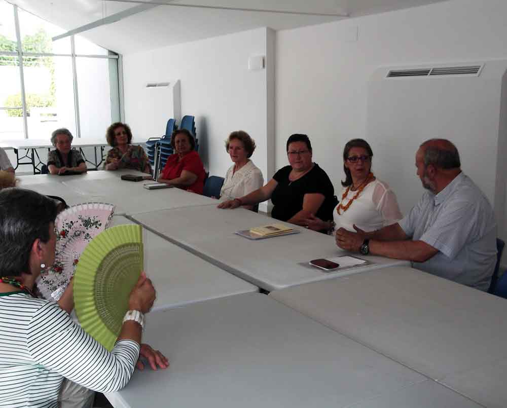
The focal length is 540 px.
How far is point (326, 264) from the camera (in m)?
2.46
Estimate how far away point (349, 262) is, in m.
2.54
